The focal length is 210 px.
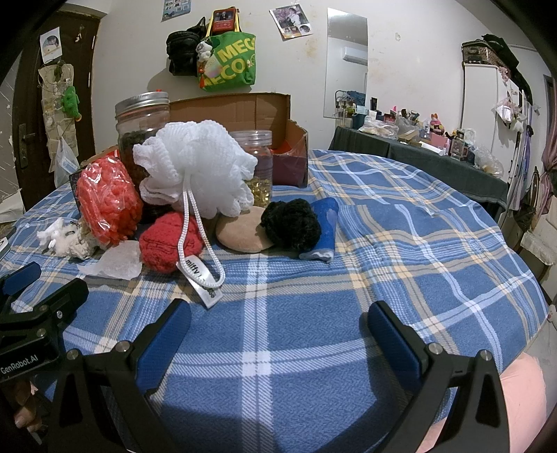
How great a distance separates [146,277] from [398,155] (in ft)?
2.937

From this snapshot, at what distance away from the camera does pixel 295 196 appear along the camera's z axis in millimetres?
240

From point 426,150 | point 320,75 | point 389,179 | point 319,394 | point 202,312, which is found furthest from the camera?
point 320,75

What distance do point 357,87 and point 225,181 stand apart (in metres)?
1.477

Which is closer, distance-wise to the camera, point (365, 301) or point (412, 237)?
point (365, 301)

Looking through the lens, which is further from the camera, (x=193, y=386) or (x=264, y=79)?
(x=264, y=79)

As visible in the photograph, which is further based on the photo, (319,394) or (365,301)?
(365,301)

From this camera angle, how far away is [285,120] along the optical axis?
43.2 centimetres

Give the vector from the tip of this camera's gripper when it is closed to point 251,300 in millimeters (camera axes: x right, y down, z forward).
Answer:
(-17, -3, -13)

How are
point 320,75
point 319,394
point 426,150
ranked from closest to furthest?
point 319,394 → point 426,150 → point 320,75

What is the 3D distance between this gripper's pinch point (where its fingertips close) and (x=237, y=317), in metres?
0.032

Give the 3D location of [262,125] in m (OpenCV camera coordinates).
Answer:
(-0.038, -0.266, 0.438)

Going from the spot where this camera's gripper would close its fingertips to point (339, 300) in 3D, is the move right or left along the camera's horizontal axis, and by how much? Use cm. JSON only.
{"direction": "right", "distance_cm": 3.4}

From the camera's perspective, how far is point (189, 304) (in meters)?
0.112

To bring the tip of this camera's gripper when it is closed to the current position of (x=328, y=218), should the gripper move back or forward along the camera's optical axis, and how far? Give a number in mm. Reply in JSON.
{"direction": "forward", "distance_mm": 38}

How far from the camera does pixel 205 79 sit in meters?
0.890

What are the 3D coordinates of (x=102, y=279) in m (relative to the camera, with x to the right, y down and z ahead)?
(-0.132, 0.028, 0.118)

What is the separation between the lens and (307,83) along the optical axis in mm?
1068

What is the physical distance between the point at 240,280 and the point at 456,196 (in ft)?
1.148

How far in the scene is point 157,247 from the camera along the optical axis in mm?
115

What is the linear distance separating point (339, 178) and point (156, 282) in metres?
0.286

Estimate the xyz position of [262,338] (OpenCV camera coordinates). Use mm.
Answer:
(-8, 47, 97)

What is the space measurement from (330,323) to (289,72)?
143.0 centimetres

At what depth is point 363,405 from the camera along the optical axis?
2.57 inches

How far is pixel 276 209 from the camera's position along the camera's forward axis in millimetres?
146

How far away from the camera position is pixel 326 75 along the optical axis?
3.402ft

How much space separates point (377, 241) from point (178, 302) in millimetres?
147
